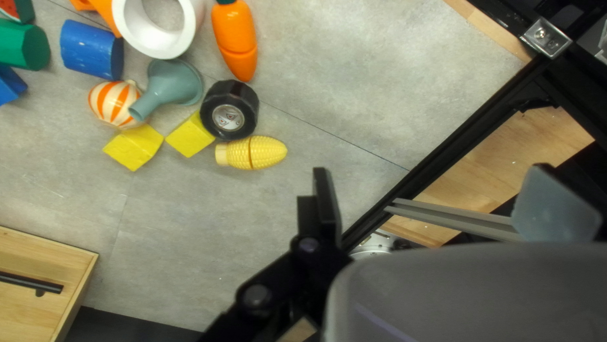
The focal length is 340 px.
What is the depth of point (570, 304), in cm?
6.8
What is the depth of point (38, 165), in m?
0.439
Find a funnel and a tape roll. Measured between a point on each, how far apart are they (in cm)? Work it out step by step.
Funnel: at (174, 77), depth ≈ 32.3 cm
Tape roll: at (230, 104), depth ≈ 32.4 cm
Offset across the image ≈ 5.9 cm
Depth offset = 32.4 − 32.3 = 0.1 cm
Distance = √(offset across the image² + depth offset²) = √(5.9² + 0.1²) = 5.9 cm
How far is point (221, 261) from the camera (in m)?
0.583
